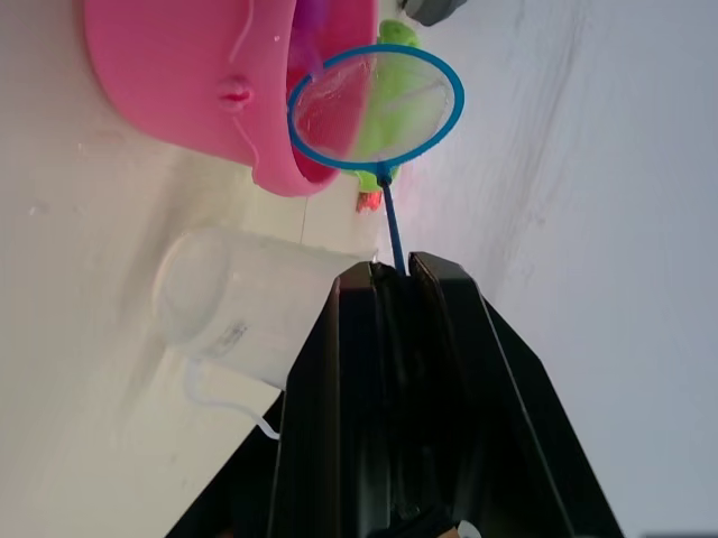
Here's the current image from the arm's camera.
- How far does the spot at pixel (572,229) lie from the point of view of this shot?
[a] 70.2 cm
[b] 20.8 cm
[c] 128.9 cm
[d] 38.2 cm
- [a] 70.2 cm
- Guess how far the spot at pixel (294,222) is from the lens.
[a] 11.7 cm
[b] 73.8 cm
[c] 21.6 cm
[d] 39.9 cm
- [d] 39.9 cm
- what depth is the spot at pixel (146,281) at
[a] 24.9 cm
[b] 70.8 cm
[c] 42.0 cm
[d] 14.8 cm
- [a] 24.9 cm
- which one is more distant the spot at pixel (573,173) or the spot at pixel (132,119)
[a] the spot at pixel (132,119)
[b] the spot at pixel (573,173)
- [b] the spot at pixel (573,173)
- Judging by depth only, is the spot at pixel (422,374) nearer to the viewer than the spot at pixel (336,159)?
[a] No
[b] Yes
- [b] Yes
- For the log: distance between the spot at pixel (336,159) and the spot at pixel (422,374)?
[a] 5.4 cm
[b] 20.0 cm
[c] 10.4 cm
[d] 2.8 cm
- [c] 10.4 cm
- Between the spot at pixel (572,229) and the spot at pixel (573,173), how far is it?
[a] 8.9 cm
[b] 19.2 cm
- [a] 8.9 cm
